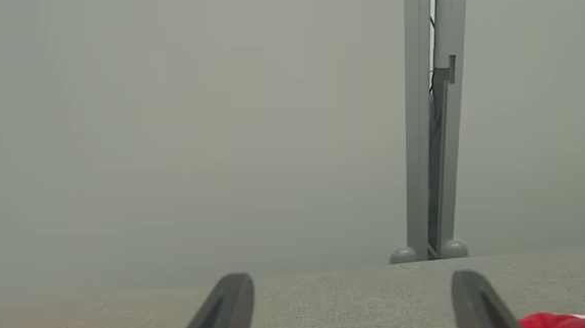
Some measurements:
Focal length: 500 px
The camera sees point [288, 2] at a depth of 61 cm.
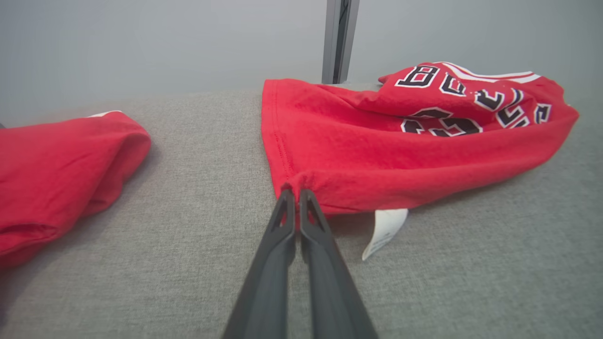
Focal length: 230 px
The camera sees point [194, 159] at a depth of 20 cm.
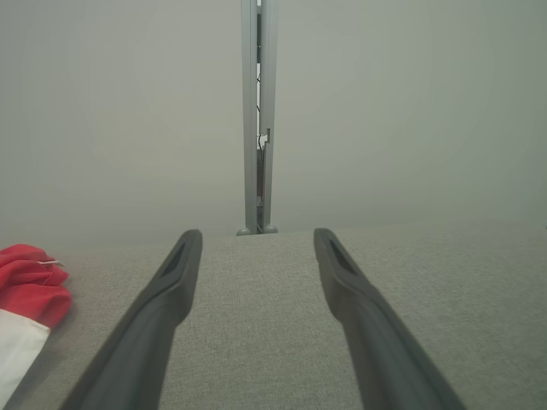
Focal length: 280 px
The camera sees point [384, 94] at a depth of 68 cm.
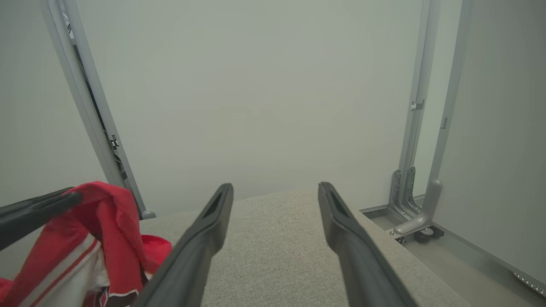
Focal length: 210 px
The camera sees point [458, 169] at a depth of 56 cm.
